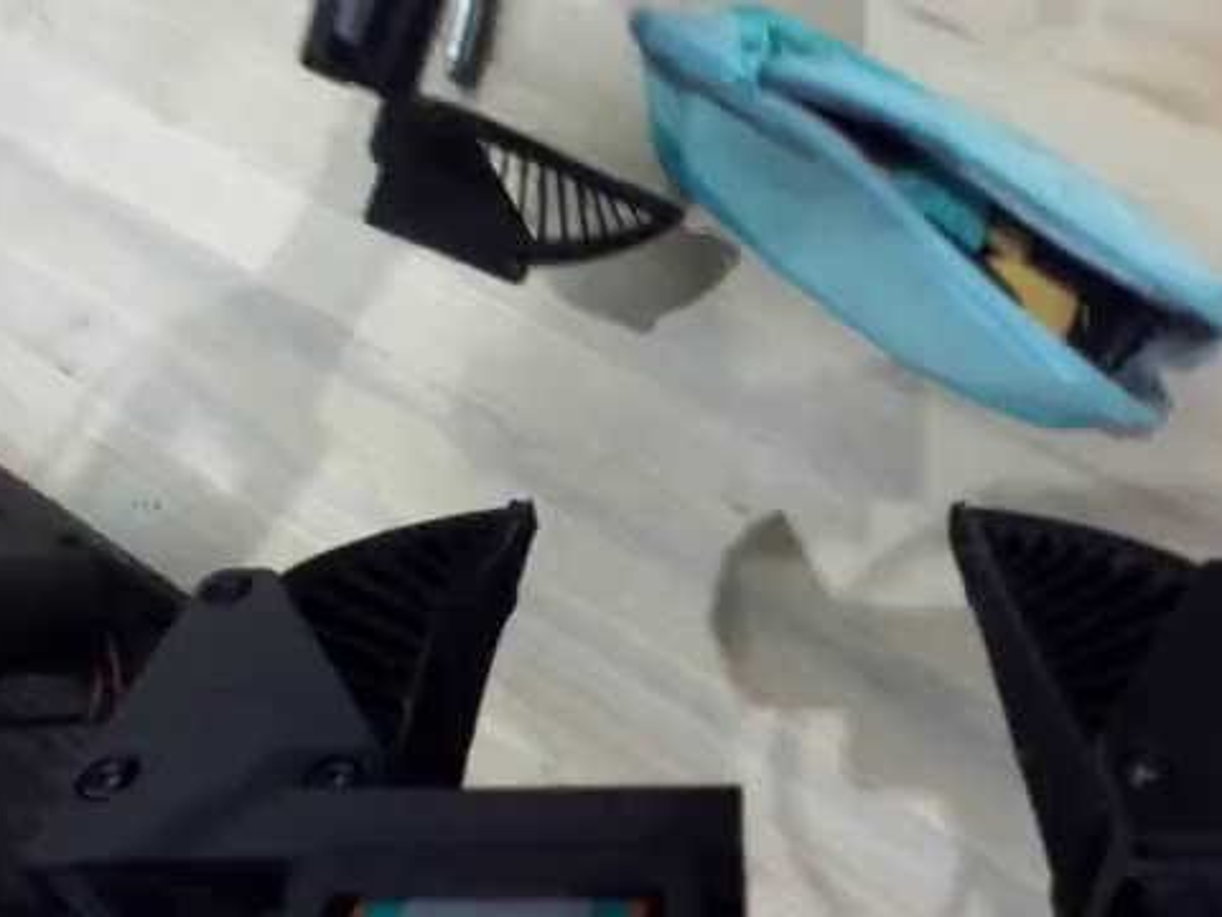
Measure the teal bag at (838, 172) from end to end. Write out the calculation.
Actual size ≈ 21.7 cm
Opposite edges: (643, 51), (1160, 372)
Size in the image = √((1160 − 643)² + (372 − 51)²) = 609 px
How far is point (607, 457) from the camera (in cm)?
40.3
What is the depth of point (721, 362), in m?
0.392
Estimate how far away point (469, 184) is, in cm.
29.3
